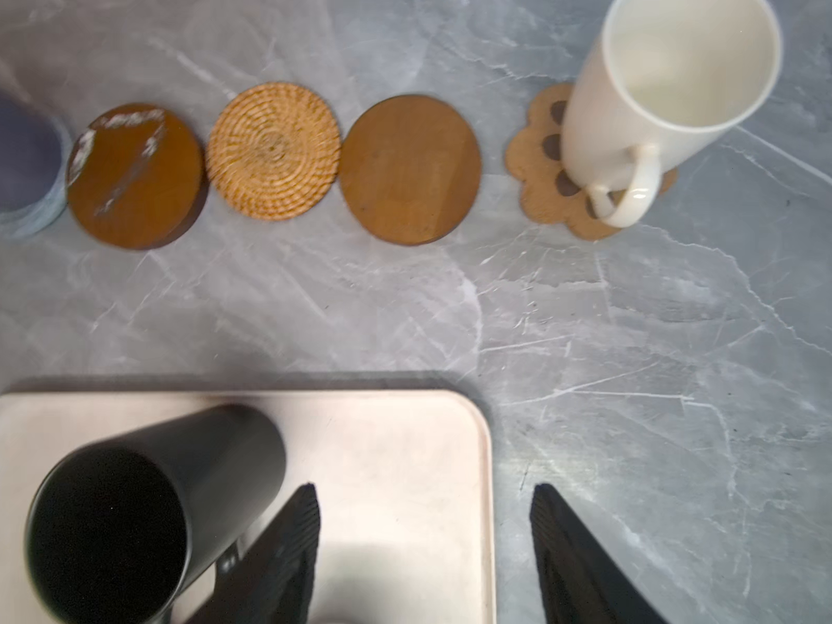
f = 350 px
Which horizontal direction does the glossy brown coaster at (x=410, y=170) take toward the black cup in this image, right or left?
left
From the camera's view, to reach the cream mug, which way must the black cup travel horizontally?
right
Compared with the tray at (x=392, y=451), is the black cup on the right or the left in the picture?
left
gripper needs to back off from the glossy brown coaster at (x=410, y=170) — up or down in the frame?
down
What vertical direction in the picture is the glossy brown coaster at (x=410, y=170) from the tray at (x=392, y=451), up or down?
up
Considering only the image's vertical axis, to reach the cream mug, which way does the glossy brown coaster at (x=410, y=170) need to move?
up
